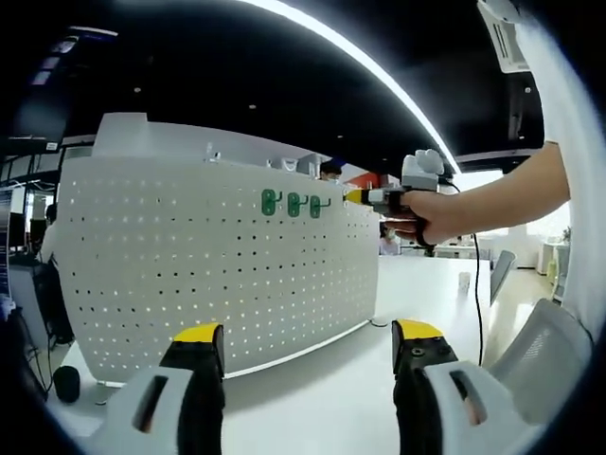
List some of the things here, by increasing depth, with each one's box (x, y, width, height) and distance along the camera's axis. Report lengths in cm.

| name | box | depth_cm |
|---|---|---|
| white pegboard | [57, 157, 321, 225] | 21.5 |
| green hook | [261, 189, 22, 27] | 33.2 |
| green hook | [288, 192, 22, 25] | 36.5 |
| green hook | [310, 195, 21, 24] | 39.5 |
| white cup | [458, 272, 13, 22] | 65.0 |

